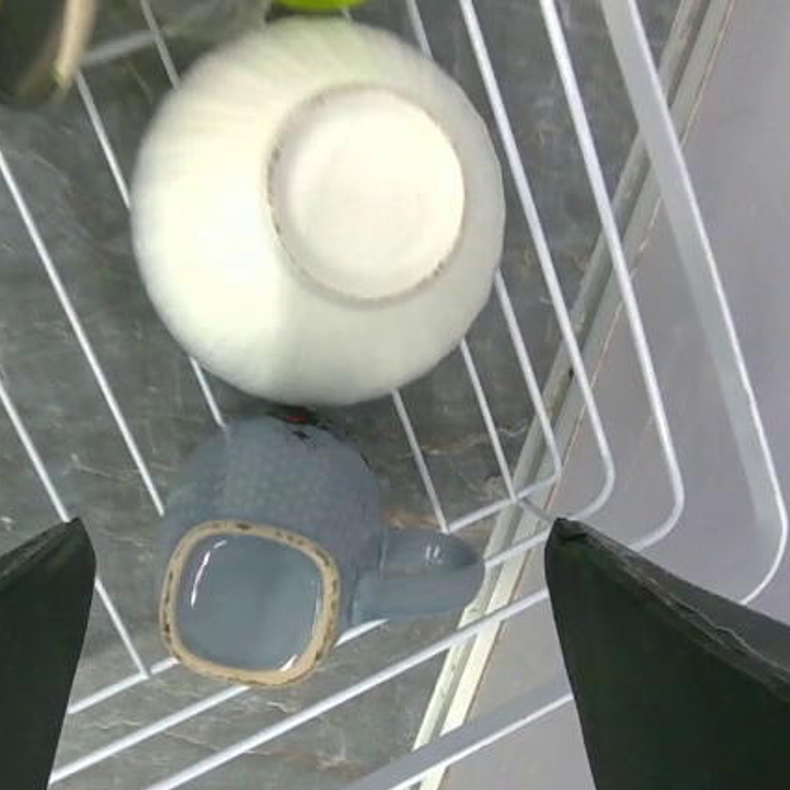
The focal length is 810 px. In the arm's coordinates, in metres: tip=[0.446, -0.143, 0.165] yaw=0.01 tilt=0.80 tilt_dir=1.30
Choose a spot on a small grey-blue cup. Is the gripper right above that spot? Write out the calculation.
Small grey-blue cup: at (294, 567)
Where the gripper would land: (258, 487)
Gap right in the picture ≈ 0.006 m
Gap up in the picture ≈ -0.018 m
Picture right, in the arm's axes = (cos(yaw), sin(yaw)) = (cos(0.01), sin(0.01)) = (1.000, 0.010)
Picture up, in the arm's axes = (-sin(yaw), cos(yaw)) = (-0.010, 1.000)
Move = gap right × picture right + gap up × picture up = 0.006 × (1.000, 0.010) + (-0.018) × (-0.010, 1.000) = (0.006, -0.018) m
New position = tip + move = (0.446, -0.143) + (0.006, -0.018) = (0.452, -0.161) m
Length of the move = √(0.006² + (-0.018)²) = 0.019 m
Lined up (within 0.02 m)? 0.019 < 0.02, so yes
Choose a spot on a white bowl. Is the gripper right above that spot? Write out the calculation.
White bowl: at (316, 171)
Where the gripper would land: (258, 487)
Gap right in the picture ≈ 0.016 m
Gap up in the picture ≈ 0.078 m
Picture right, in the arm's axes = (cos(yaw), sin(yaw)) = (cos(0.01), sin(0.01)) = (1.000, 0.010)
Picture up, in the arm's axes = (-sin(yaw), cos(yaw)) = (-0.010, 1.000)
Move = gap right × picture right + gap up × picture up = 0.016 × (1.000, 0.010) + 0.078 × (-0.010, 1.000) = (0.015, 0.078) m
New position = tip + move = (0.446, -0.143) + (0.015, 0.078) = (0.461, -0.065) m
Length of the move = √(0.015² + 0.078²) = 0.079 m
Lined up (within 0.02 m)? 0.079 ≥ 0.02, so no
